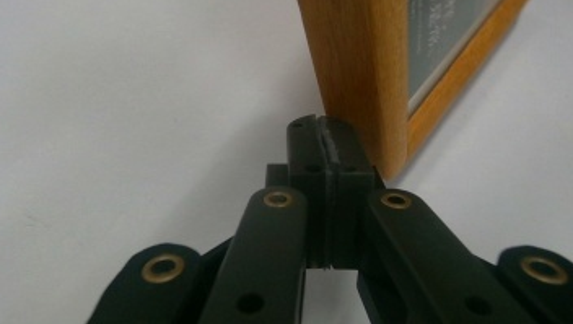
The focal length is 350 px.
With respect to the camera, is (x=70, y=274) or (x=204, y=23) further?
(x=204, y=23)

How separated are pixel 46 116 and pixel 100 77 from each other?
0.02m

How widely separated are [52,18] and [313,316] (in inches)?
5.73

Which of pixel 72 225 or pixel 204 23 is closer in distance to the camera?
pixel 72 225

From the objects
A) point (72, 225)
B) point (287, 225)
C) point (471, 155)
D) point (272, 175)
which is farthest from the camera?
point (471, 155)

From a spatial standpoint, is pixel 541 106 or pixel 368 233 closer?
pixel 368 233

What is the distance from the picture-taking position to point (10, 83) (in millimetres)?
125

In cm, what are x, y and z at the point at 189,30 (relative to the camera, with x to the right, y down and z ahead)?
(-3.9, -5.3, 14.1)

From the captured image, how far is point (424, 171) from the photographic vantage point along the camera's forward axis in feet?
0.41

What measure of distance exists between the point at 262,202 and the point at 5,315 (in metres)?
0.08

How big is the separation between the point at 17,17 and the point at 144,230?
0.10 meters

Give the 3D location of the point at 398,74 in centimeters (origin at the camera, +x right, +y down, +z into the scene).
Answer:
(2.5, -2.0, 7.9)

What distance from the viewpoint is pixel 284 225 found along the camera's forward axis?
0.07 metres

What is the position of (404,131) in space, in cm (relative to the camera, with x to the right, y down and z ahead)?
(3.1, -0.8, 9.3)

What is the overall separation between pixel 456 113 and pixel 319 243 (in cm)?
9.0

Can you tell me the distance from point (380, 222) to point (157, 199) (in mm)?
76

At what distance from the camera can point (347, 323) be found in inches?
4.10

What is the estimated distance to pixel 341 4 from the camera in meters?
0.07

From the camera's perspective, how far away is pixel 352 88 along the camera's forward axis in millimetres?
84

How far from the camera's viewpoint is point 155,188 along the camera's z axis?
0.12 meters

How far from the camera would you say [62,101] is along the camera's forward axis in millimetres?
124

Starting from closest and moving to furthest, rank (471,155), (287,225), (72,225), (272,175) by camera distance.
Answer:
(287,225)
(272,175)
(72,225)
(471,155)

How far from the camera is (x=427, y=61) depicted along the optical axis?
0.10m
